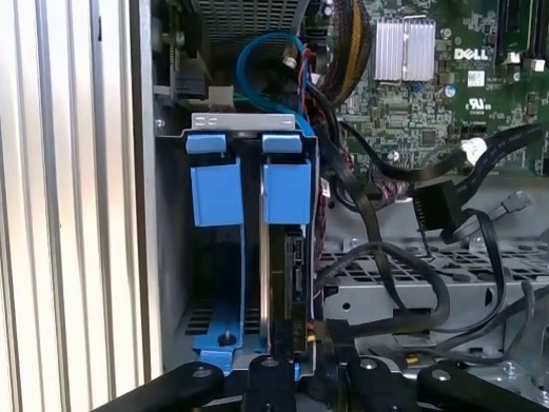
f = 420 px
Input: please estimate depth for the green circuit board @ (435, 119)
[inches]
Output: 12.5
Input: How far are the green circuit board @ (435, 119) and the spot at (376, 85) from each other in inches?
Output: 2.1
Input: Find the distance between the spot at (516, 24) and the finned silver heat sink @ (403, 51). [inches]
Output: 3.2
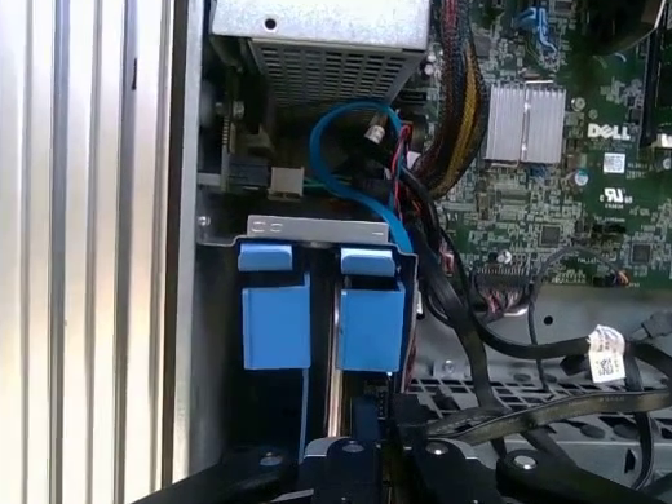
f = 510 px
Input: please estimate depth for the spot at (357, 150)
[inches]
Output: 9.0
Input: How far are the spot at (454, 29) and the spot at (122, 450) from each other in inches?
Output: 12.2
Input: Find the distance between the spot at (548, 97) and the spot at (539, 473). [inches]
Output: 9.5
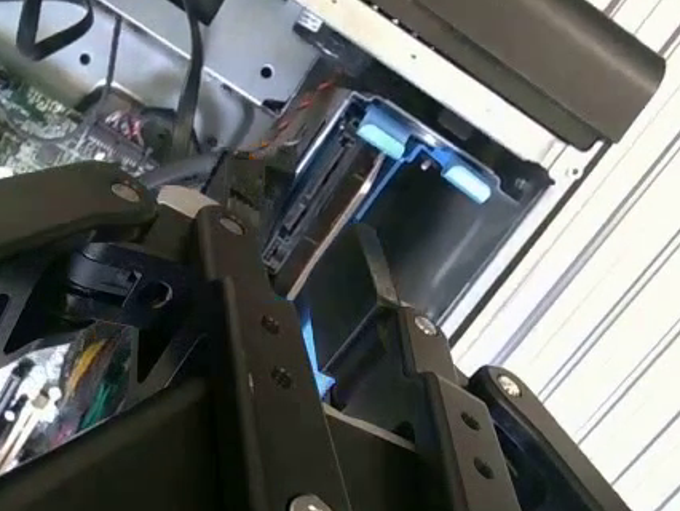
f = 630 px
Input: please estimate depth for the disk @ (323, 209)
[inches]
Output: 8.5
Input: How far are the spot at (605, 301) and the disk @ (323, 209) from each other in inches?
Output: 10.2
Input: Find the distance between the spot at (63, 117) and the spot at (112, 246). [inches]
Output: 10.3
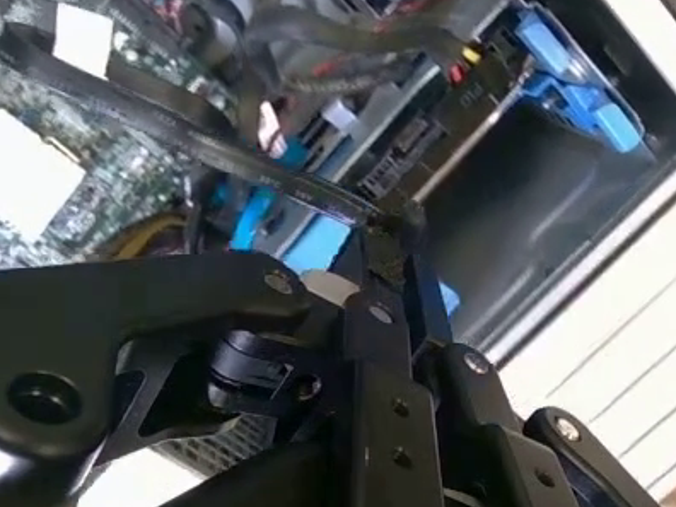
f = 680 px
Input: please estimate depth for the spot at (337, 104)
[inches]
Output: 9.5
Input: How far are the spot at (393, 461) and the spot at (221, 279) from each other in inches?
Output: 1.6
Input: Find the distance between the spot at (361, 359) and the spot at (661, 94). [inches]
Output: 5.4
